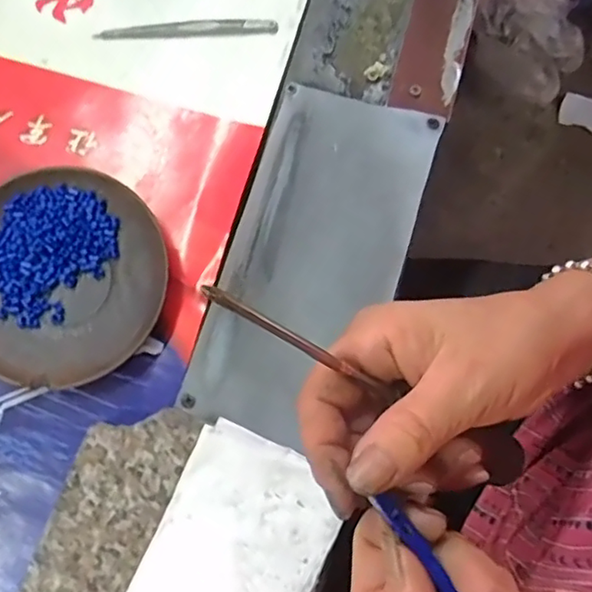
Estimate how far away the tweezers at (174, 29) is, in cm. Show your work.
Edge pixels: (94, 34), (278, 27)
Real size parallel to the image plane ≈ 10.9 cm
Size in pixels = sqrt((278 - 94)^2 + (34 - 27)^2) = 184 px
Focal length ≈ 600 px
Depth = focal length * real size / size in pixels = 600 * 10.9 / 184 = 35.5 cm
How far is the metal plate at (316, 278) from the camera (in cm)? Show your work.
Edge pixels: (370, 104), (254, 431)
Real size parallel to the image plane ≈ 19.1 cm
Size in pixels = sqrt((370 - 254)^2 + (431 - 104)^2) = 347 px
Depth = focal length * real size / size in pixels = 600 * 19.1 / 347 = 33.0 cm
